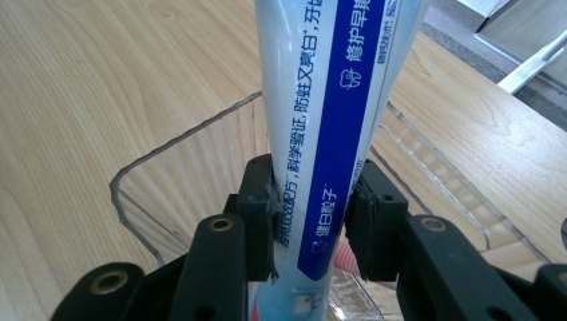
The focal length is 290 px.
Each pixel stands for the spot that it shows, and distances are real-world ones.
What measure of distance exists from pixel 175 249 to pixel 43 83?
0.597 ft

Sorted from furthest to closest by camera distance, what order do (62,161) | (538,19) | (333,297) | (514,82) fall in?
(538,19) → (514,82) → (62,161) → (333,297)

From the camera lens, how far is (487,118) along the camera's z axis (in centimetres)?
25.3

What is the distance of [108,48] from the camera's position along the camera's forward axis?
0.846 feet

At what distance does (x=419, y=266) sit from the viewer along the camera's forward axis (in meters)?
0.064

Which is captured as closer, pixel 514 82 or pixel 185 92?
pixel 185 92

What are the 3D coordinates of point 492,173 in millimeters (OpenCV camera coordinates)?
(164, 10, 226)

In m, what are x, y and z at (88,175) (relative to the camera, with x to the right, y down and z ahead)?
(-0.134, 0.011, 0.199)

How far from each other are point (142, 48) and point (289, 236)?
0.822 feet

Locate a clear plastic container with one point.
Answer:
(169, 146)

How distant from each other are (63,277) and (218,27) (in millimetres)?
237

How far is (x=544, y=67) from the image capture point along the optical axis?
1168 millimetres

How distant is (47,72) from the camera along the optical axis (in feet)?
0.786

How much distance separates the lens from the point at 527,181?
0.225 metres

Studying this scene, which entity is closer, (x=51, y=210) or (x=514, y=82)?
(x=51, y=210)

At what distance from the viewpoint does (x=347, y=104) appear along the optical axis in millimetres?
70

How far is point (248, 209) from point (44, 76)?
0.261 meters

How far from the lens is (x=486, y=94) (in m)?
0.267
